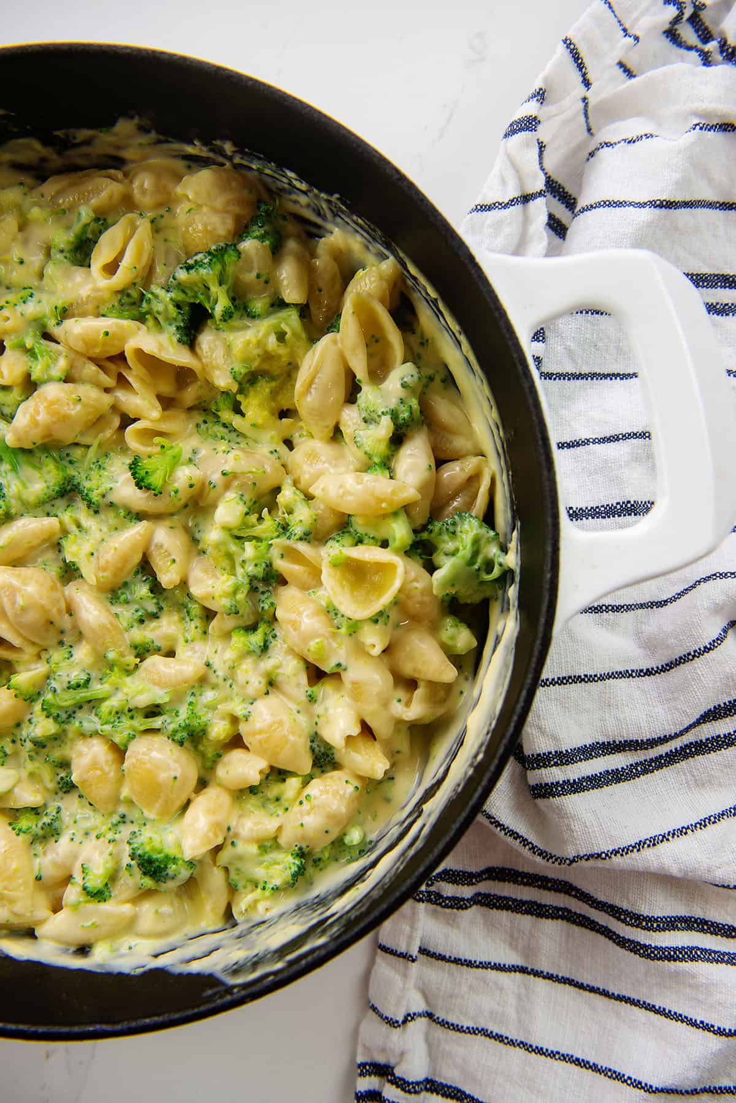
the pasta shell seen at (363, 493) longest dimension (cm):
3.0
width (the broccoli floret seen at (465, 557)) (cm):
2.1
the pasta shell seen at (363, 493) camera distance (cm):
34.1
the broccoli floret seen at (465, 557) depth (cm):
34.1
